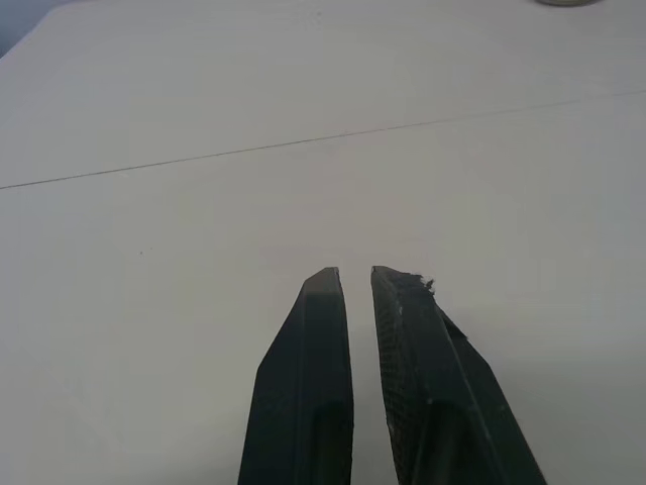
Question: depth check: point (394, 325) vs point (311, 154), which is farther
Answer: point (311, 154)

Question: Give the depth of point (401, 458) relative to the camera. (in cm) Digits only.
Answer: 7.0

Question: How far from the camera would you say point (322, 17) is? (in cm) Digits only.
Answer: 34.6

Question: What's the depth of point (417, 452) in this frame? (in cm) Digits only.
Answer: 6.3

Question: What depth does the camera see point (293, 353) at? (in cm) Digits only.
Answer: 6.6

